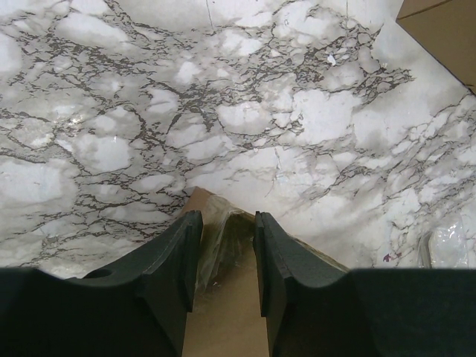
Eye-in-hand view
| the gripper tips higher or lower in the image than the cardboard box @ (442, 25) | Lower |
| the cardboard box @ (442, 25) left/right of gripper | Right |
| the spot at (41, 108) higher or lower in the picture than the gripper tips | Higher |
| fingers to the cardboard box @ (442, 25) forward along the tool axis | 151 mm |
